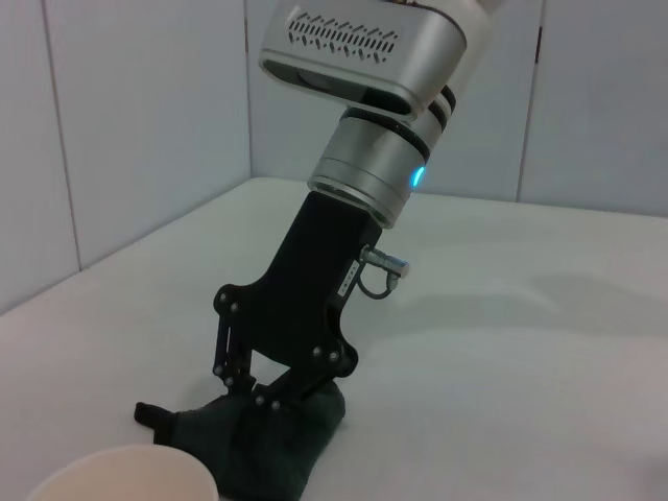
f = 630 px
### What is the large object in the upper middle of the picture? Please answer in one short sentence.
It is a robot arm with a gripper.

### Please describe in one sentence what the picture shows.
A silver and black robot arm reaches down to a crumpled dark green cloth on a white surface, with pale panels in the background.

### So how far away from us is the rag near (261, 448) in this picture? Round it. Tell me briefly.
About 0.34 meters from the camera.

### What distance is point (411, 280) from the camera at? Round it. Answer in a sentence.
I'd say 0.62 meters.

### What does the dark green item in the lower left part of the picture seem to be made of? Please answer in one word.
Fabric

